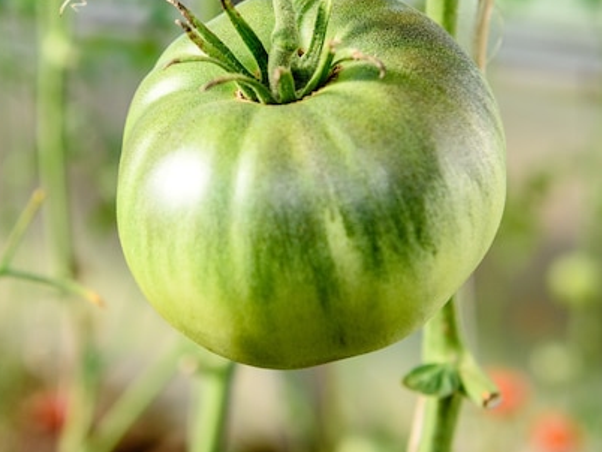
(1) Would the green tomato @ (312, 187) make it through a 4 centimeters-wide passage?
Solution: no
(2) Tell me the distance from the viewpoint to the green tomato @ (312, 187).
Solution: The green tomato @ (312, 187) sits about 33.5 centimeters away.
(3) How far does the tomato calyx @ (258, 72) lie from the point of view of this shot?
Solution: It's 37.4 centimeters away.
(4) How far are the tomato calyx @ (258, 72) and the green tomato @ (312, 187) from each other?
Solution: 4.8 centimeters
